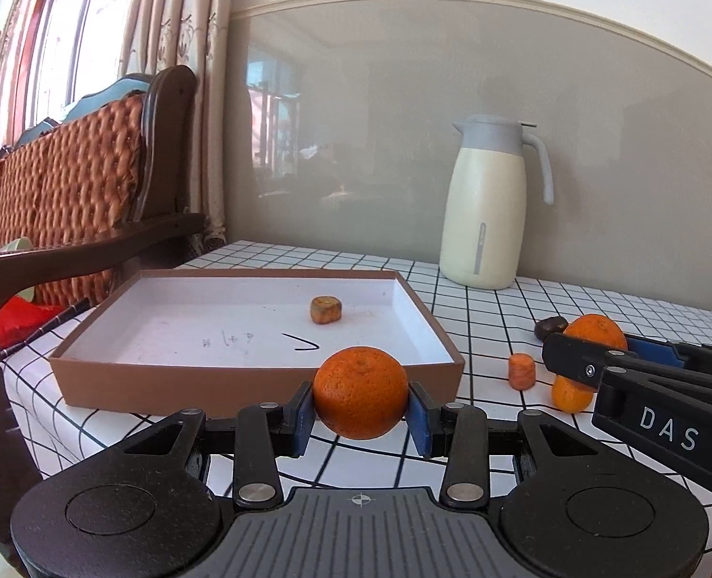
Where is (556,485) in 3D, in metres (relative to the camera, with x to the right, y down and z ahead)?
(0.040, 0.039, 0.055)

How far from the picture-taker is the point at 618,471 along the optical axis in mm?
54

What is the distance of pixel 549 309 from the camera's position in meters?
0.462

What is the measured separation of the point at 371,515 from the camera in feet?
0.174

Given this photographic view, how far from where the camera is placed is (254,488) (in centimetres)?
6.0

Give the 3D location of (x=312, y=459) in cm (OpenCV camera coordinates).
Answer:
(-2.8, 10.8, 20.6)

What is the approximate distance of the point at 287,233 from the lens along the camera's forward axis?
2.399ft

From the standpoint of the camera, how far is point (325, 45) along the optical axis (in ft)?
1.928

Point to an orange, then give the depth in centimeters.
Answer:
(360, 393), 12.3 centimeters

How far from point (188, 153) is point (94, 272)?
0.353 meters

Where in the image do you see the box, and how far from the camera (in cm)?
[248,384], 22.3 cm

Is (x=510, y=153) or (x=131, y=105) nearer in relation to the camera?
(x=510, y=153)

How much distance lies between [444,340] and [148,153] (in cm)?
63.1

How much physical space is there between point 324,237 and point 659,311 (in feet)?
2.225

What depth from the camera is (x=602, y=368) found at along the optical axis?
0.106m

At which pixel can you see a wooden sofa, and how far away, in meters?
(77, 180), 0.599 meters

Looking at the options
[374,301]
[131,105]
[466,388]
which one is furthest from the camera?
[131,105]

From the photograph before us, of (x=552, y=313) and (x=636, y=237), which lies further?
(x=636, y=237)

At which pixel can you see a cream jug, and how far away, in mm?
[488,205], 480 mm

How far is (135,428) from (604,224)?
75.0cm

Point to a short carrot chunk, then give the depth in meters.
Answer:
(521, 370), 0.278 meters

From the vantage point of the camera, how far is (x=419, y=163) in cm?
61.9

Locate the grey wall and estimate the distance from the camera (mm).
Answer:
(385, 119), 610 mm
